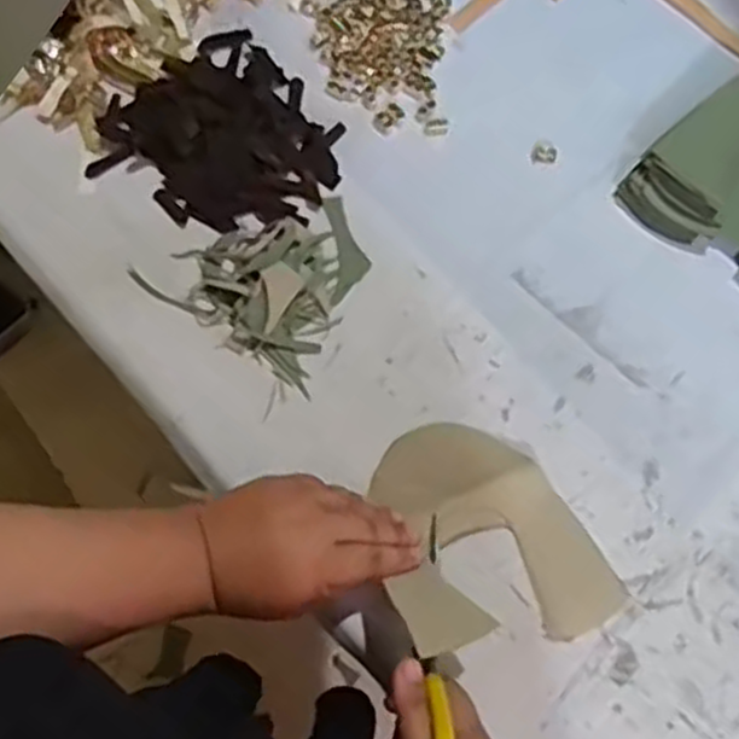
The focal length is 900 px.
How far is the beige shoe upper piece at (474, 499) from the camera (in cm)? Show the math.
Edge pixels: (389, 590), (627, 592)
Physical size ~ 14.9 cm
Apparent size = sqrt((627 - 389)**2 + (592 - 590)**2) = 238 px
Distance from the camera = focal length * physical size / apparent size = 900 * 14.9 / 238 = 56.3 cm
